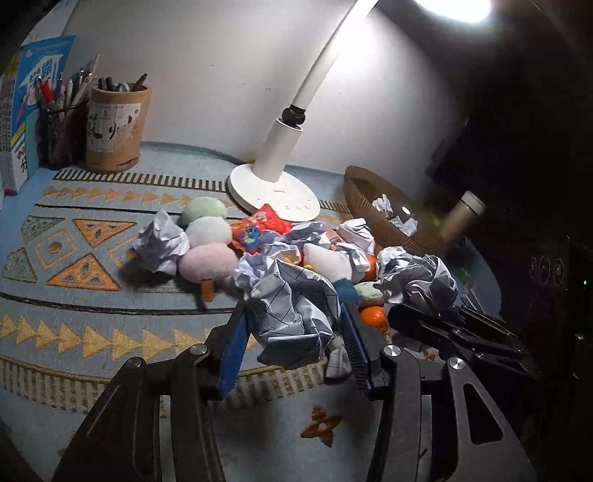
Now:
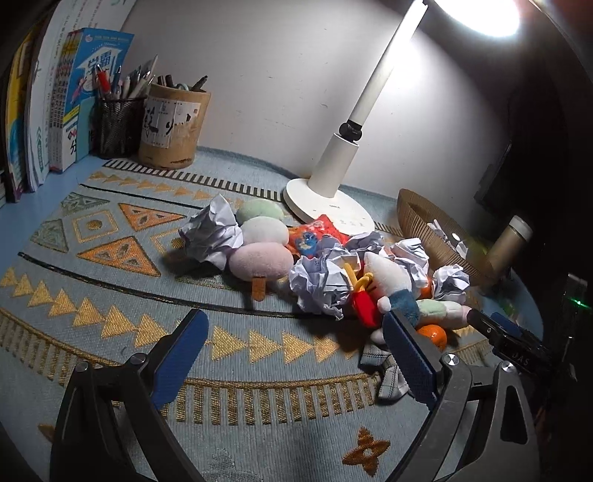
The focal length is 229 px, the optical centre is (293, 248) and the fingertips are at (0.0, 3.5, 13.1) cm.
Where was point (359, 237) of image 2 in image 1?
[300, 228]
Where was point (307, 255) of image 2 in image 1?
[250, 250]
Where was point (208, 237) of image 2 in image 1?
[156, 251]
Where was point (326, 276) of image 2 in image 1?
[266, 273]
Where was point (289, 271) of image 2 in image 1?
[233, 270]
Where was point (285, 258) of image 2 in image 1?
[228, 260]
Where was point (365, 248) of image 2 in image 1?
[305, 239]
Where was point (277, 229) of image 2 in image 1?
[220, 229]
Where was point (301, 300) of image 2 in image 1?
[247, 296]
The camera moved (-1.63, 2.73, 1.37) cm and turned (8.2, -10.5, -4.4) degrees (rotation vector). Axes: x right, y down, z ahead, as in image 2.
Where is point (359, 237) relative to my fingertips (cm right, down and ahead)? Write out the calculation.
Same point in image 1: (300, 228)
Lens distortion: small
With the camera's turn undone = (300, 228) rotated by (-8.2, 10.5, 4.4) degrees = (343, 263)
Parallax in y = 263 - 237 = 26 px
Pixels from centre = 263 - 248 = 15 px
Depth = (focal length * move down - pixels from centre * move ahead) / parallax = (229 * 2.73 - 15 * 1.37) / 26 = (625.17 - 20.55) / 26 = 604.62 / 26 = 23.3 cm
Right of the camera = (x - centre x) * depth / focal length = (359 - 293) * 23.3 / 229 = 6.7 cm
Down from the camera = (y - centre y) * depth / focal length = (237 - 248) * 23.3 / 229 = -1.1 cm
From the fingertips = (right, down, depth) - fingertips = (6.7, -1.1, 23.3) - (0.0, 3.5, 13.1) = (6.7, -4.6, 10.2) cm
Between the fingers? no
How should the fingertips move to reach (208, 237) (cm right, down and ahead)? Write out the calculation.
Same point in image 1: (156, 251)
Lens distortion: significant, but it mostly cancels in the depth
With the camera's turn undone = (156, 251) rotated by (-8.2, 10.5, 4.4) degrees = (206, 274)
Parallax in y = 274 - 237 = 37 px
Pixels from centre = 274 - 248 = 26 px
Depth = (focal length * move down - pixels from centre * move ahead) / parallax = (229 * 2.73 - 26 * 1.37) / 37 = (625.17 - 35.62) / 37 = 589.55 / 37 = 15.9 cm
Right of the camera ~ -6.3 cm
Down from the camera ~ -0.8 cm
From the fingertips = (right, down, depth) - fingertips = (-6.3, -0.8, 15.9) - (0.0, 3.5, 13.1) = (-6.3, -4.3, 2.8) cm
Between the fingers? no
